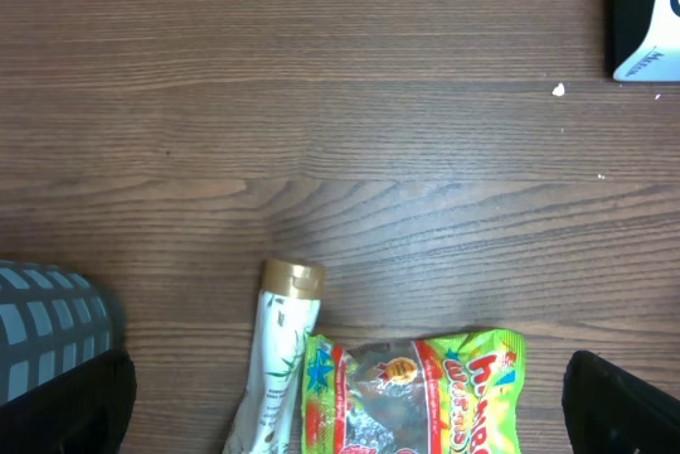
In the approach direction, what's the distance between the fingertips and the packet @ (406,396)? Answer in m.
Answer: 0.148 metres.
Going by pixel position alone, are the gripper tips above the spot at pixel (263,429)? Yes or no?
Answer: Yes.
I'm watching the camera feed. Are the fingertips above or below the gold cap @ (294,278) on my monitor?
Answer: Below.
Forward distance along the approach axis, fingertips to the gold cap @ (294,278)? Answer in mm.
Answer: 185 millimetres.
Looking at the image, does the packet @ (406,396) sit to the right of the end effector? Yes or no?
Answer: Yes.
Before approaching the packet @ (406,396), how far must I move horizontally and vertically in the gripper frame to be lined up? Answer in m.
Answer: Right by 0.046 metres; down by 0.176 metres.
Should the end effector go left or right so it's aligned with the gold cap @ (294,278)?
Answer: Left.
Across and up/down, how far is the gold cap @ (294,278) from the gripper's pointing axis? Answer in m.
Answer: Left by 0.037 metres; down by 0.094 metres.
